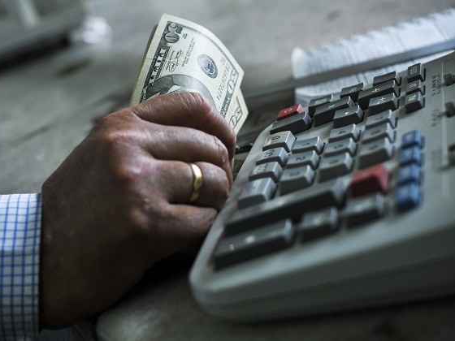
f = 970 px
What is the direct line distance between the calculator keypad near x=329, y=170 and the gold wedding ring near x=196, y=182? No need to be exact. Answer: About 7cm
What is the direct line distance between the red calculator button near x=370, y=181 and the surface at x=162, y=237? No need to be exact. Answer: About 11cm
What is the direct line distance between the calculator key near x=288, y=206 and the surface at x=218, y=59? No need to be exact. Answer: About 20cm
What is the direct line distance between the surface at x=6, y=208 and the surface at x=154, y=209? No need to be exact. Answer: About 9cm
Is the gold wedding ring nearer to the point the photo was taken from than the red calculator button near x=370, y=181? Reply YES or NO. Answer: NO
